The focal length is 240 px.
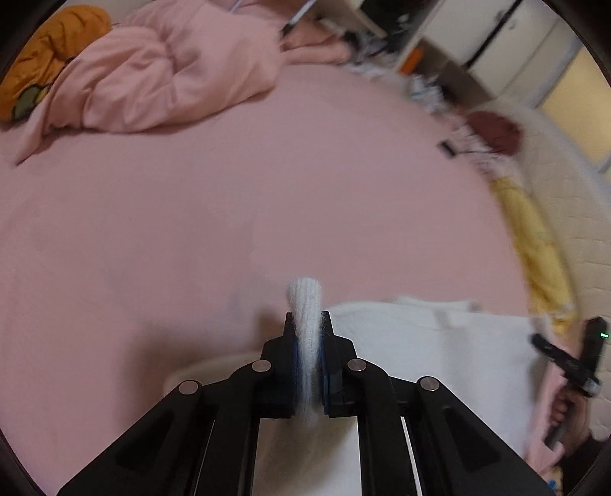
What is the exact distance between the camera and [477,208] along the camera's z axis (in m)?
0.454

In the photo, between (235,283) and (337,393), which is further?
(235,283)

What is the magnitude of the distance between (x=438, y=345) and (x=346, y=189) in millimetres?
213

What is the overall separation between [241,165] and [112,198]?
0.147 meters

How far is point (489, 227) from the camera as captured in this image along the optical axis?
0.435 metres

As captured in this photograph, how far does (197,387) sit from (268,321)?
0.111 m

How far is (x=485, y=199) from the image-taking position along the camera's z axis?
53.3 cm

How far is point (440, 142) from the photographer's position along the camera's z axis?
62.2cm

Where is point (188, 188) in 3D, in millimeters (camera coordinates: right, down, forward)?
(-114, -70, 203)

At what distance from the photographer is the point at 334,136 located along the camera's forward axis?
1.144 ft

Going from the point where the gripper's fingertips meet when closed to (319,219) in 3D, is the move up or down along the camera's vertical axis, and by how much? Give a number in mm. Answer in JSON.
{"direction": "up", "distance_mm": 76}

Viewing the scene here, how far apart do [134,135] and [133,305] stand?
0.225 meters

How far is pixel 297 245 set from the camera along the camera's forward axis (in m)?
0.214

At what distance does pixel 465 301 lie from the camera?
262 mm

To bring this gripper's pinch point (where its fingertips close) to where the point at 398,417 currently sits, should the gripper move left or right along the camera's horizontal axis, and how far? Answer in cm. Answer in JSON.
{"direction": "right", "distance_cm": 2.5}

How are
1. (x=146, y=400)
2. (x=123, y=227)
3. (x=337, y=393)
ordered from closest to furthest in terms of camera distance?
1. (x=337, y=393)
2. (x=146, y=400)
3. (x=123, y=227)

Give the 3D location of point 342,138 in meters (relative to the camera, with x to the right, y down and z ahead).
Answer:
(0.063, -0.204, 0.355)

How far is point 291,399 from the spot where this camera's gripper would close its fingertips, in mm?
68

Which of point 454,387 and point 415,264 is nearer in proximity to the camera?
point 454,387

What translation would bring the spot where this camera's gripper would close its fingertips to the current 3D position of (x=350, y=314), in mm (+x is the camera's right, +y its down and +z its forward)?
(39, 12, 64)

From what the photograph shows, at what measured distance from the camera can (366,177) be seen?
0.313 metres

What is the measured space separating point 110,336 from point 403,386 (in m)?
0.181

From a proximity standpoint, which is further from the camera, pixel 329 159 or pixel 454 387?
pixel 329 159

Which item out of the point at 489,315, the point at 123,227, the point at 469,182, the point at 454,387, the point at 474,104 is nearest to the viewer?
the point at 123,227

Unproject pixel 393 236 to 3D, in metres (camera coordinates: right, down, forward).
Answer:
(0.107, -0.027, 0.269)

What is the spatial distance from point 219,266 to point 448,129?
3.922 ft

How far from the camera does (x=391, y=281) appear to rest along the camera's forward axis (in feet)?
0.763
